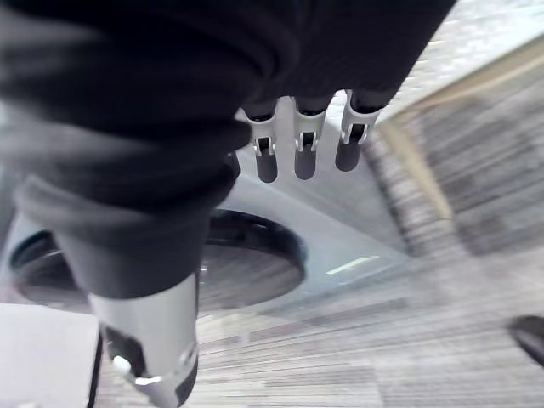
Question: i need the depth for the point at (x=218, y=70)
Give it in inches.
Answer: Looks like 2.1 inches.

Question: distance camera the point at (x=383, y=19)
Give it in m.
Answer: Depth: 0.062 metres.

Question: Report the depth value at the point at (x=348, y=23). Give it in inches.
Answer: That's 2.4 inches.

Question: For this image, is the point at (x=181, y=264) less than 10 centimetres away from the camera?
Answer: Yes.

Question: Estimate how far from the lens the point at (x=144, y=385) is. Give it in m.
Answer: About 0.104 metres from the camera.

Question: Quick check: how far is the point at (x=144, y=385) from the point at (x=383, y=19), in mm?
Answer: Roughly 139 millimetres in a straight line.

